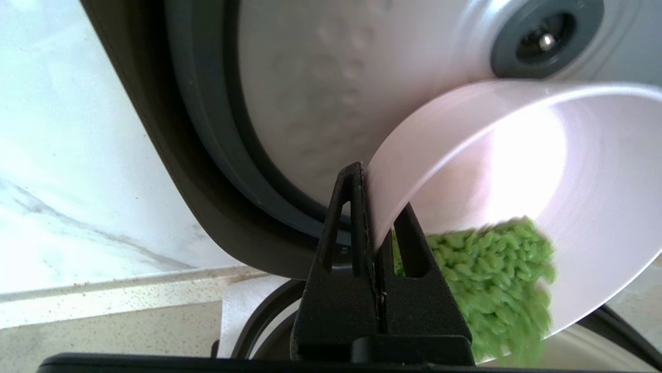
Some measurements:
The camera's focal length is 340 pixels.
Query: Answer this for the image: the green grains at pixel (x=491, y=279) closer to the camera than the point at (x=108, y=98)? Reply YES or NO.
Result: YES.
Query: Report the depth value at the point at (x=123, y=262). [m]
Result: ~0.335 metres.
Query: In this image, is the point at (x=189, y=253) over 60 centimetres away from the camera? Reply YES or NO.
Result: NO.
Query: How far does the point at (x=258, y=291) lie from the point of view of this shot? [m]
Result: ~0.378 metres.
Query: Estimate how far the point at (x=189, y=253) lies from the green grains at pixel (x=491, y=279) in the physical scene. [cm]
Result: ~28.7 centimetres.
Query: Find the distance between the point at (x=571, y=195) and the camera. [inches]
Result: ~6.3 inches.
